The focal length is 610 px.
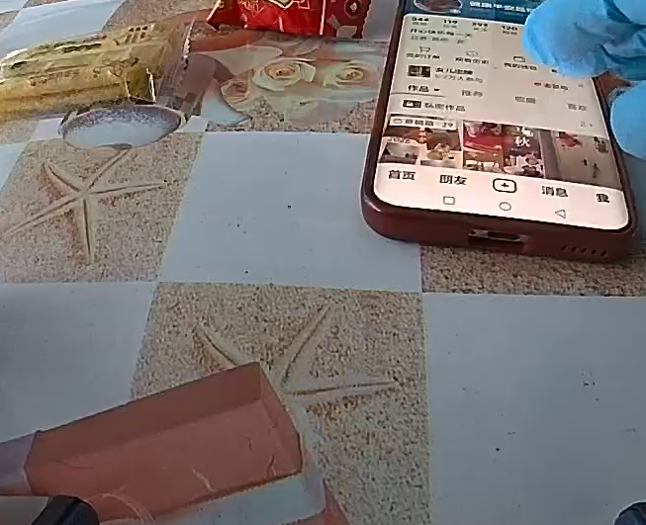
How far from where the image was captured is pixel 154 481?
109 millimetres

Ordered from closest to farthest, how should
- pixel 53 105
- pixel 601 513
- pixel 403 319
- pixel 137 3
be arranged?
pixel 601 513 → pixel 403 319 → pixel 53 105 → pixel 137 3

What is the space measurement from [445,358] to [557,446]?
31 millimetres

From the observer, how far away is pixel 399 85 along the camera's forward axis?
0.184m

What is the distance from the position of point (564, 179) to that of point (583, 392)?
62 mm

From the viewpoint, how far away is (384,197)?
0.491ft

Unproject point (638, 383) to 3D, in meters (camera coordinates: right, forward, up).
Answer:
(0.071, 0.122, -0.026)

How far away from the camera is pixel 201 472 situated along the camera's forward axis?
0.111 meters

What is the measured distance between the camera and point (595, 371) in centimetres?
12.4

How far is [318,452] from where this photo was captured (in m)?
0.113

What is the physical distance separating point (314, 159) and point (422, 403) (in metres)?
0.080

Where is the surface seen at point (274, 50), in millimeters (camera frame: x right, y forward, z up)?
(-18, 212, 78)

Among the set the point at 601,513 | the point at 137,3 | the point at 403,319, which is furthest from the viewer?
the point at 137,3

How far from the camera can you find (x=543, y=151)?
163 millimetres

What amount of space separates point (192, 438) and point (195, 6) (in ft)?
0.634

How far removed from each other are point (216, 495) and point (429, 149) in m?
0.105

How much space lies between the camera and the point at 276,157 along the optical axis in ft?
0.562

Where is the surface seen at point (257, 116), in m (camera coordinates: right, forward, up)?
(-0.020, 0.185, 0.046)

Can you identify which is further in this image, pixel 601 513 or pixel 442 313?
pixel 442 313

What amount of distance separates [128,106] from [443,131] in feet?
0.338

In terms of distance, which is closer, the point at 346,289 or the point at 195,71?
the point at 346,289

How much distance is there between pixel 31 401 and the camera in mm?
121

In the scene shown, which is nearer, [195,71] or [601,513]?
[601,513]
